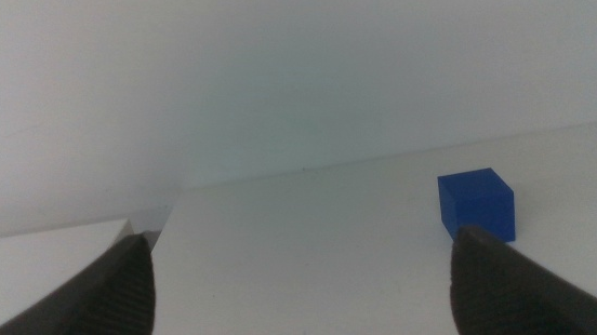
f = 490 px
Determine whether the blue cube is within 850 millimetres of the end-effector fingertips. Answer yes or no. Yes
